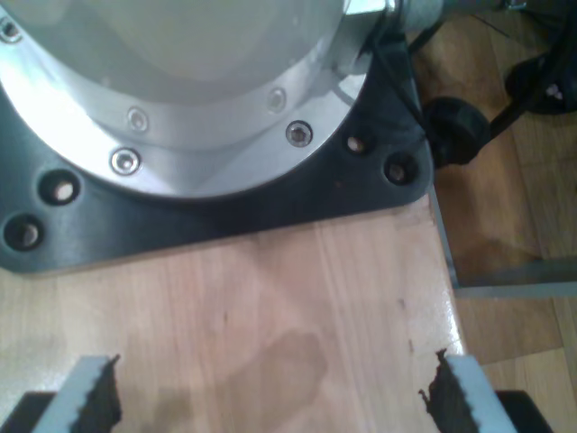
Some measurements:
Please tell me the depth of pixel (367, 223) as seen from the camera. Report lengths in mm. Around 192 millimeters.
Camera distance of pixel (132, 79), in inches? The camera is 3.6 inches from pixel (132, 79).
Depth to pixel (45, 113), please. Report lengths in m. Somewhere near 0.164 meters.
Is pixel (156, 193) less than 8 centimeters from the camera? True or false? False.
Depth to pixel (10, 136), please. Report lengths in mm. The depth is 174 millimeters.
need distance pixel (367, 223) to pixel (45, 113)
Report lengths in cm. Around 10.8 centimeters.
